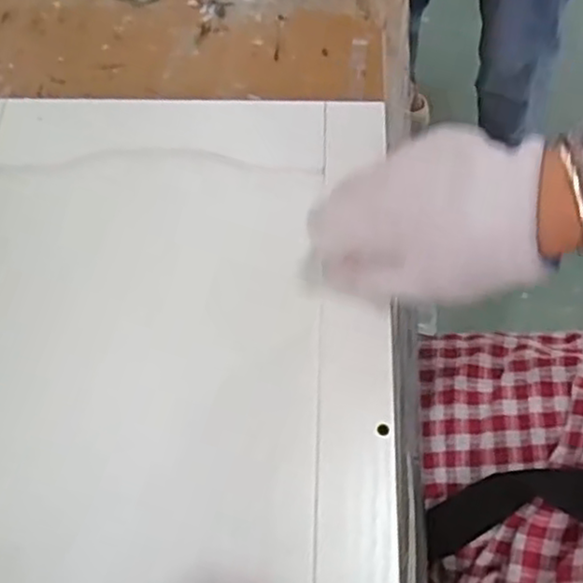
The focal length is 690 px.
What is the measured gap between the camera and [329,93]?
48.4cm

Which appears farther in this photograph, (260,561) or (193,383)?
(193,383)

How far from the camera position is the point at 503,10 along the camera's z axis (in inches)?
38.38

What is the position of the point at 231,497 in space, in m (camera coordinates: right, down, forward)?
(-0.032, 0.110, 0.382)

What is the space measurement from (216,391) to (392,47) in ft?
0.987

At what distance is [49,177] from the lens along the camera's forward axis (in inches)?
17.73

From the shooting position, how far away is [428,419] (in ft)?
1.536

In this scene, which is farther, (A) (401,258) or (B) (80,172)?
(B) (80,172)

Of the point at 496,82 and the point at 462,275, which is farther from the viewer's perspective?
the point at 496,82

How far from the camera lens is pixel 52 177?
0.450 meters

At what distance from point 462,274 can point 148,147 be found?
0.734ft

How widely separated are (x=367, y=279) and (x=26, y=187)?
0.233 m

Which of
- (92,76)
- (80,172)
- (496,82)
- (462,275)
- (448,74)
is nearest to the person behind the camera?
(462,275)

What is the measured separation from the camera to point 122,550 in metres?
0.370

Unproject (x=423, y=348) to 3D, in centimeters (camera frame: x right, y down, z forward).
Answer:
(9.7, 4.2, 51.1)

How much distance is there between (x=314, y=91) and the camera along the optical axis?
1.596 ft

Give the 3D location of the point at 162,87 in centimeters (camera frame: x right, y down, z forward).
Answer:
(-9.3, -14.7, 49.2)

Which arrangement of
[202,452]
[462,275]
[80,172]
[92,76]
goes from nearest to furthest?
[462,275] < [202,452] < [80,172] < [92,76]

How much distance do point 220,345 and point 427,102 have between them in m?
1.268

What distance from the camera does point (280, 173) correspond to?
1.451ft

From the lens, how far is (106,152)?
17.80 inches

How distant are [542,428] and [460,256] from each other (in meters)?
0.161
